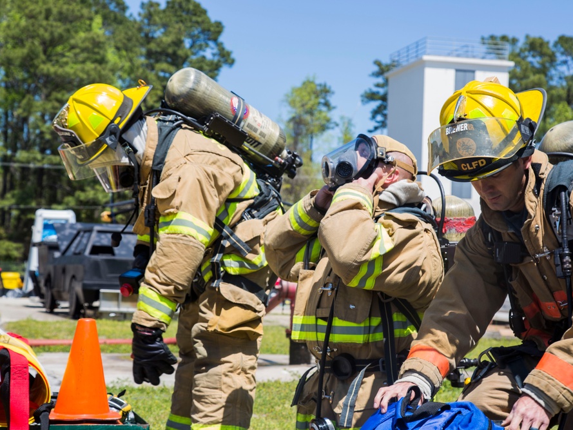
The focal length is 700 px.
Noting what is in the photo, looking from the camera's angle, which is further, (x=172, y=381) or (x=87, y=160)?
(x=172, y=381)

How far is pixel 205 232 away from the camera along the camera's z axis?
387 cm

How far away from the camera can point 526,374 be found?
270 centimetres

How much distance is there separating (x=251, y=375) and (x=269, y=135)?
5.12 feet

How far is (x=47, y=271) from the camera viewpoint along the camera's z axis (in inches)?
584

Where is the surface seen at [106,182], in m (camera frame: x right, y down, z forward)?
(-1.18, -0.21, 4.54)

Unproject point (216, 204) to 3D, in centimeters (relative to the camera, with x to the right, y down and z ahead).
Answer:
(-40, -6, 395)

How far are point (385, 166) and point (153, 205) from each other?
1576 millimetres

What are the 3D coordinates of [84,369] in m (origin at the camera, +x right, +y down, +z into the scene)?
(-1.02, 0.78, 3.52)

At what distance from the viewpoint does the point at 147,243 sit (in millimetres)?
4678

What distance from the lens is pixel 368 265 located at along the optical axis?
108 inches

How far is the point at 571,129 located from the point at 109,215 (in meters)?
6.84

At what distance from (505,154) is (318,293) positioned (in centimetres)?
102

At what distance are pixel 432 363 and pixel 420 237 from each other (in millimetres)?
533

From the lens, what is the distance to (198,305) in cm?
424

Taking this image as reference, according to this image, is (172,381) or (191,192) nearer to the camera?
(191,192)

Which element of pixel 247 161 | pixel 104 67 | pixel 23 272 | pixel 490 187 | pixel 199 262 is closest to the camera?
pixel 490 187

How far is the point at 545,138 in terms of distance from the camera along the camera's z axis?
346 centimetres

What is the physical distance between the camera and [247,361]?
13.2 feet

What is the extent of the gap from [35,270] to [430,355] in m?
18.8

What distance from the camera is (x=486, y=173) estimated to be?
8.26 feet

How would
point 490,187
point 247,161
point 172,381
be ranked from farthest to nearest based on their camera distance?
point 172,381 > point 247,161 > point 490,187

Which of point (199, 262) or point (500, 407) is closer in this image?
point (500, 407)
